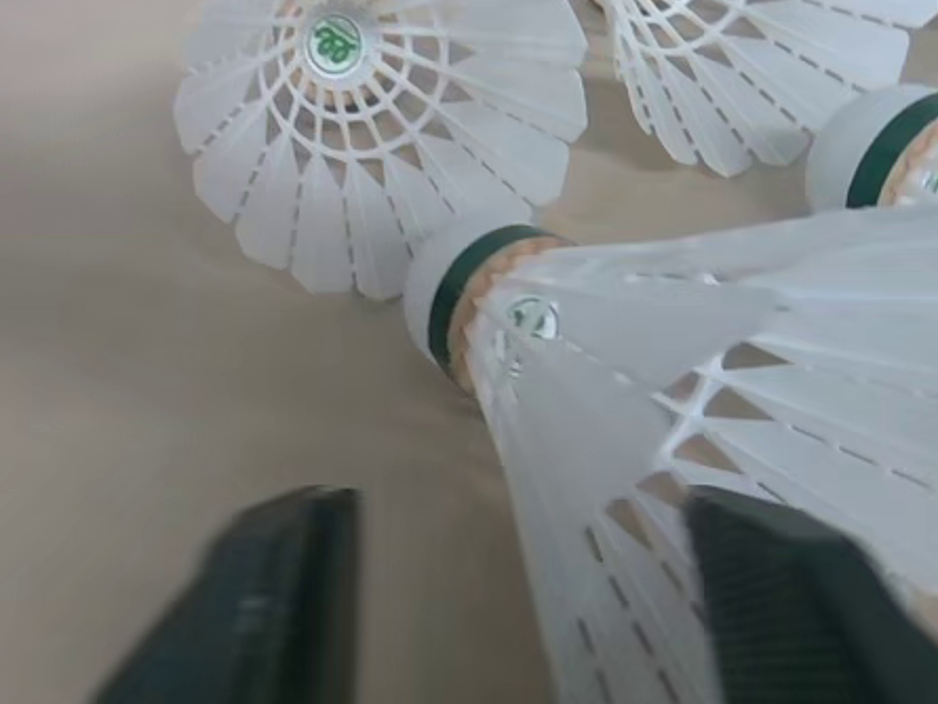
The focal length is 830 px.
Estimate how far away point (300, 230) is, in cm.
15.0
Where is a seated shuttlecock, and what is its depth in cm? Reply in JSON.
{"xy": [835, 367], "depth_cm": 11.5}
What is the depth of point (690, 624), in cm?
10.0
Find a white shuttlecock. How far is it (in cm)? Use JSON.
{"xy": [384, 85], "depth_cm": 14.9}
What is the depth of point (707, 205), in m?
0.15
